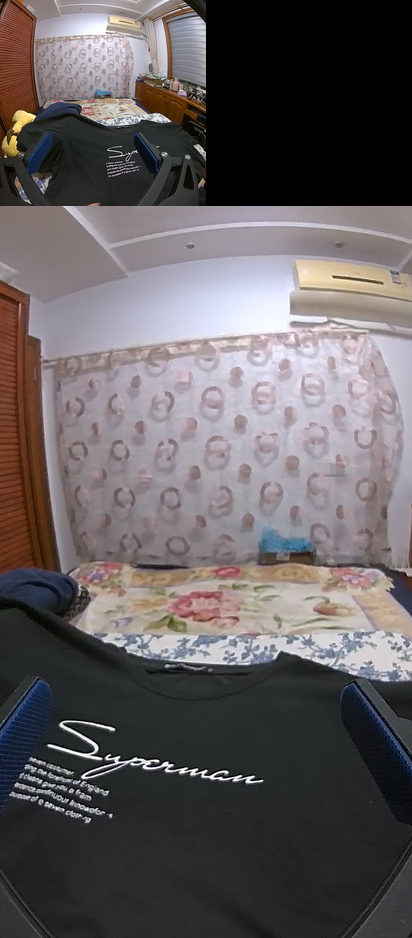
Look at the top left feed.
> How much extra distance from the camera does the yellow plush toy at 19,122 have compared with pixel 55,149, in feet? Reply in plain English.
Behind pixel 55,149, at a greater camera distance, sits the yellow plush toy at 19,122, by 0.7 ft.
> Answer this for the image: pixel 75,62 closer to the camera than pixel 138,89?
Yes.
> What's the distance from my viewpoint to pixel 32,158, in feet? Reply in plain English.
The distance between the lens and pixel 32,158 is 0.2 ft.
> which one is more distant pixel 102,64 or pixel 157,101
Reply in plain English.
Of pixel 102,64 and pixel 157,101, the one farther from the camera is pixel 102,64.
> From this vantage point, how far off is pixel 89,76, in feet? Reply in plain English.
The depth at pixel 89,76 is 6.9 ft.
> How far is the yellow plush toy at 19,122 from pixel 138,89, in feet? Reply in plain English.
The yellow plush toy at 19,122 and pixel 138,89 sit about 7.7 ft from each other.
